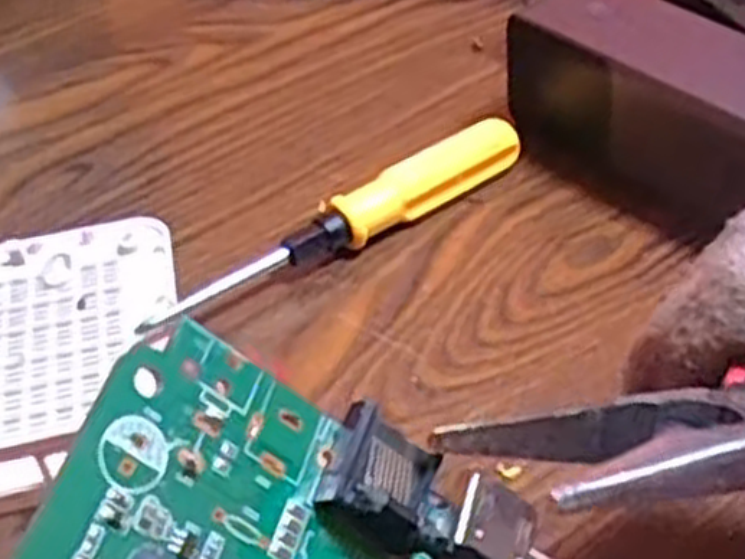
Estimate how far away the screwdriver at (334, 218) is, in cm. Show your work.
Edge pixels: (134, 331), (518, 134)
Physical size across the view ≈ 15.8 cm
Size in the image = sqrt((518 - 134)^2 + (331 - 134)^2) = 432 px
Focal length ≈ 1110 px
Depth = focal length * physical size / size in the image = 1110 * 15.8 / 432 = 40.6 cm
